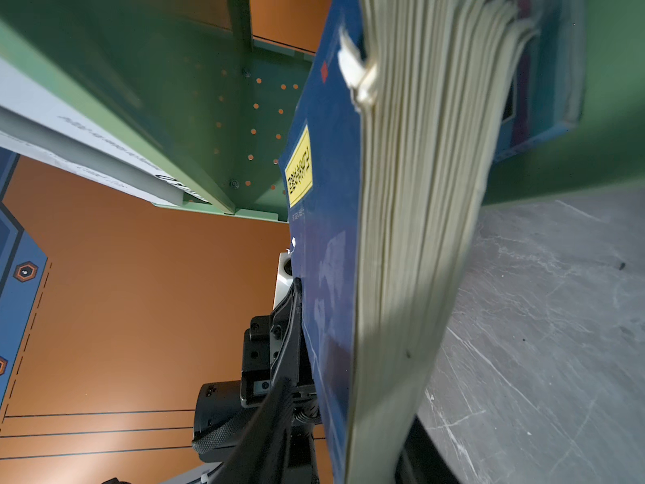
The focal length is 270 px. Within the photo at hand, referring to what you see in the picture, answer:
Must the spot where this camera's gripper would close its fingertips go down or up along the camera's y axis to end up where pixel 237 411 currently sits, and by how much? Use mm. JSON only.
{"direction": "down", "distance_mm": 109}

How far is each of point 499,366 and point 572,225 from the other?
136 mm

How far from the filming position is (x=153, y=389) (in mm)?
686

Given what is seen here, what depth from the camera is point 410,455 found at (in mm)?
61

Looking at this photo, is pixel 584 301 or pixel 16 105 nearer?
pixel 16 105

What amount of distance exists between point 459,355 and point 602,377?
14.0cm

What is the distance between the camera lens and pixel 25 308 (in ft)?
2.199

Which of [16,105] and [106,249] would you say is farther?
[106,249]

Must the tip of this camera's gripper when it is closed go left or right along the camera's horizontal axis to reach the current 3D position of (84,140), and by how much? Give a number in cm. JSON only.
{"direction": "left", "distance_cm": 11.8}

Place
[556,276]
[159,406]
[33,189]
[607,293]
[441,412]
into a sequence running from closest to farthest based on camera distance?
[607,293]
[556,276]
[441,412]
[159,406]
[33,189]

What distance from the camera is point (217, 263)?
783 mm

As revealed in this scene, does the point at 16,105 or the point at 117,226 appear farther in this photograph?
the point at 117,226

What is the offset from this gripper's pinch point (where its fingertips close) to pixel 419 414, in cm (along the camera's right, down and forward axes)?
(13.1, 17.4, 27.8)

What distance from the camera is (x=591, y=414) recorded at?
180mm

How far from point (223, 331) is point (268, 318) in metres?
0.554

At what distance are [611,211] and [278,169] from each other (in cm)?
30.9

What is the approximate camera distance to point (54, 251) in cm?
70.9

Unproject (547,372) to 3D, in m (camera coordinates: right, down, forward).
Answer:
(0.179, 0.097, 0.211)

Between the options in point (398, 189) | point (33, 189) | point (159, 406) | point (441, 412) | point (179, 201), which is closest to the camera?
point (398, 189)

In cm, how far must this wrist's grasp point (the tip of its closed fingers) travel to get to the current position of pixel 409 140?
8.1

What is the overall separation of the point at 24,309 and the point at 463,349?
36.69 inches

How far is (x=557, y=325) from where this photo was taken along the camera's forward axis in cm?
20.5

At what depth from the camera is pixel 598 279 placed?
181 millimetres

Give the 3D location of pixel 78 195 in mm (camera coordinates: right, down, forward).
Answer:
(-651, -118, 750)

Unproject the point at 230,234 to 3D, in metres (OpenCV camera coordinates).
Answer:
(-0.269, -0.020, 0.809)

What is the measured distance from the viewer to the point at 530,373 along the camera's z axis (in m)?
0.223

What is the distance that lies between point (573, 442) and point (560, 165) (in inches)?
8.21
